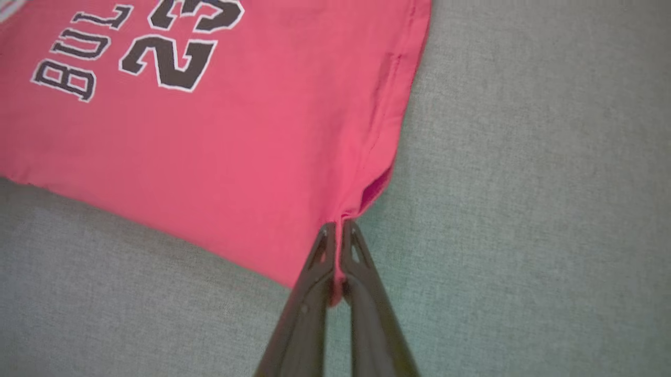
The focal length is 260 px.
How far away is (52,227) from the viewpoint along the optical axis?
0.18 metres

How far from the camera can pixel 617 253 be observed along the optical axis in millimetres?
156

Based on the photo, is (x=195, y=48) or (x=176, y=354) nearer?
(x=176, y=354)

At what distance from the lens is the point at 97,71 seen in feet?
0.61

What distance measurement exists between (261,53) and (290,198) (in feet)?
0.36

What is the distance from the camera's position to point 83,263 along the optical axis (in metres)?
0.17

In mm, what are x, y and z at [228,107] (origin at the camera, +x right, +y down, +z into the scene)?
(-71, -68, 171)

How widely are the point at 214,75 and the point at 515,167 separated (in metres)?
0.21

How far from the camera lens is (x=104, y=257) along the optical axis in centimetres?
17.1

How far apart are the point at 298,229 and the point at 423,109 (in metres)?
0.12

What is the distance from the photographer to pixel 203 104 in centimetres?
17.2

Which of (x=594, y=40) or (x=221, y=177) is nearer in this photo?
(x=221, y=177)

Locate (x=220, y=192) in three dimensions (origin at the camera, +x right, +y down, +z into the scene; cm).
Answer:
(-7.0, -1.0, 15.7)

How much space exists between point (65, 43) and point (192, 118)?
14.7cm

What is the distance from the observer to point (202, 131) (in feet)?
0.55

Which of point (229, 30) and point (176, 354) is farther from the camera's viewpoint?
point (229, 30)

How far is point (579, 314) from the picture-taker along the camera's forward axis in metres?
0.15

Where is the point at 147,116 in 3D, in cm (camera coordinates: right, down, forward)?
(-12.9, -6.4, 17.3)

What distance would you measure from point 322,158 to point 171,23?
0.17 metres

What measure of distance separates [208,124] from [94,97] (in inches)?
3.88

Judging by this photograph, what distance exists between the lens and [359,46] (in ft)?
0.58
